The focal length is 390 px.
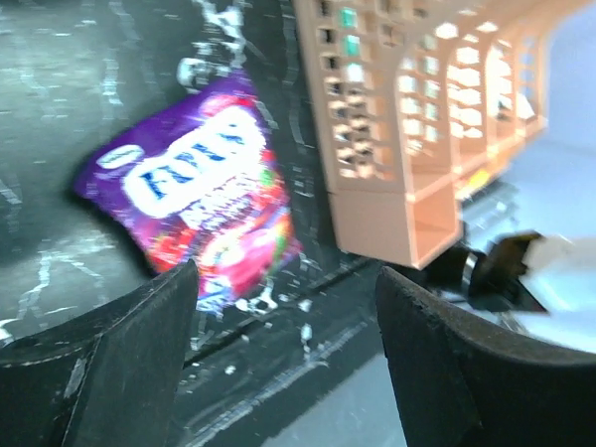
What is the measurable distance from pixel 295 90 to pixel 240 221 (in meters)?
0.146

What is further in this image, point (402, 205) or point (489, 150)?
point (489, 150)

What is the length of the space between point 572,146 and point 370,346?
18.25 inches

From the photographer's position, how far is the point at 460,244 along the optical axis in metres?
0.500

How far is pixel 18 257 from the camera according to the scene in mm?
218

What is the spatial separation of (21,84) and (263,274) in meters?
0.187

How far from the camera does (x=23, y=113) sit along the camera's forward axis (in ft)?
0.692

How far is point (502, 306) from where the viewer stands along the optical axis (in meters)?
0.425

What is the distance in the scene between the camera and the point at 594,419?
4.7 centimetres

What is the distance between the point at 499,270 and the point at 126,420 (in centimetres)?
42.3

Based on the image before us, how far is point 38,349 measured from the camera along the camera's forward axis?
0.067 meters

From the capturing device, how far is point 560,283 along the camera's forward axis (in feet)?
1.215

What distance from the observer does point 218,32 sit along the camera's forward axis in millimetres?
283

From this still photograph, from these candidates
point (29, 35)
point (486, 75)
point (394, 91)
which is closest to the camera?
point (29, 35)

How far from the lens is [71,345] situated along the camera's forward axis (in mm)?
71

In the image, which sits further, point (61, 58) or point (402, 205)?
point (402, 205)

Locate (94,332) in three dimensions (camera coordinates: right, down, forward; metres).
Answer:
(-0.043, 0.023, 0.080)

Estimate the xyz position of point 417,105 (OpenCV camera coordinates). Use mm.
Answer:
(114, -112, 373)

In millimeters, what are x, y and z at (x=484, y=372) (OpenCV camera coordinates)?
(32, 25, 67)

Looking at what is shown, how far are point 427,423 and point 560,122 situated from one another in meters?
0.682

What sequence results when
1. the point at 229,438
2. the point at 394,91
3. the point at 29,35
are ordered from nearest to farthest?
the point at 29,35 < the point at 394,91 < the point at 229,438

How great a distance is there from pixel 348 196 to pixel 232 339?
0.166 metres

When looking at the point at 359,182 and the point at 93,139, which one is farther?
the point at 359,182
